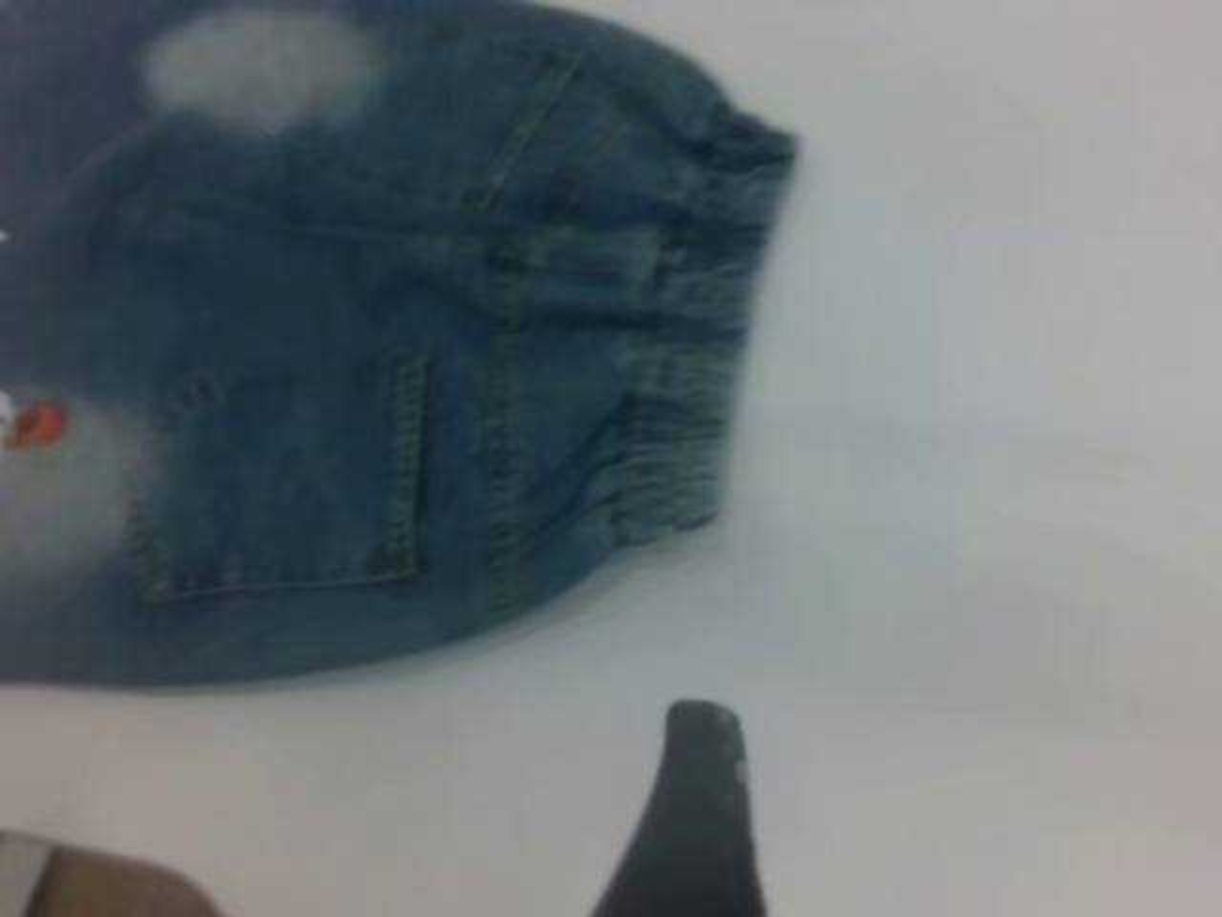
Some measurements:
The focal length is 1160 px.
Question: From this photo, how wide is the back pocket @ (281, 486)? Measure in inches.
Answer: 5.1 inches.

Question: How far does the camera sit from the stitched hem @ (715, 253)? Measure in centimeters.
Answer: 52.4 centimeters.

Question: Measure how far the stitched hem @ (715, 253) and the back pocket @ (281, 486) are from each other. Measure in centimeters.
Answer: 21.8 centimeters.

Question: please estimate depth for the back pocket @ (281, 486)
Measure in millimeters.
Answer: 505 millimeters.

